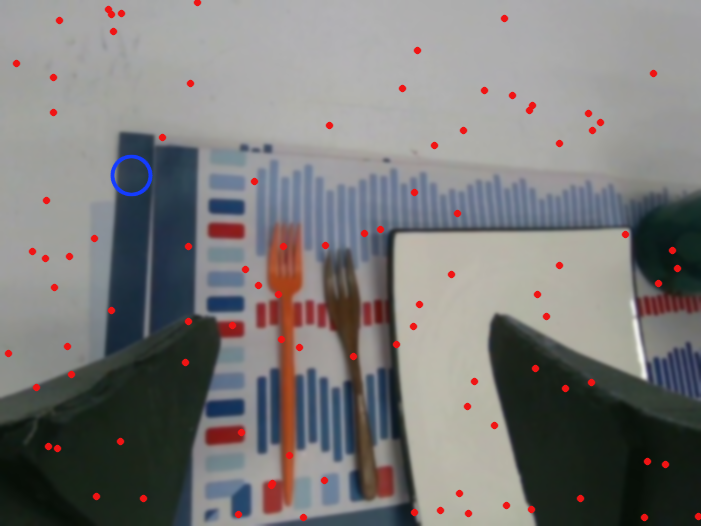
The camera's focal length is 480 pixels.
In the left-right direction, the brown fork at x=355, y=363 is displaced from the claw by 1 mm to the right.
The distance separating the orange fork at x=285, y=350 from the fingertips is 174 mm.
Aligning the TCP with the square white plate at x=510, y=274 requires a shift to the right.
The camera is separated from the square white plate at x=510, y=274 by 366 mm.
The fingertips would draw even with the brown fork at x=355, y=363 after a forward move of 75 mm.
